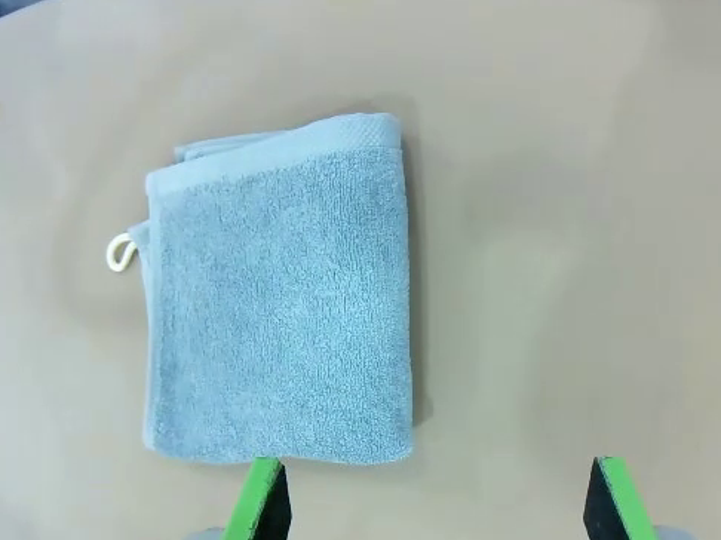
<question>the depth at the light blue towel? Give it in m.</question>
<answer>0.308 m.</answer>
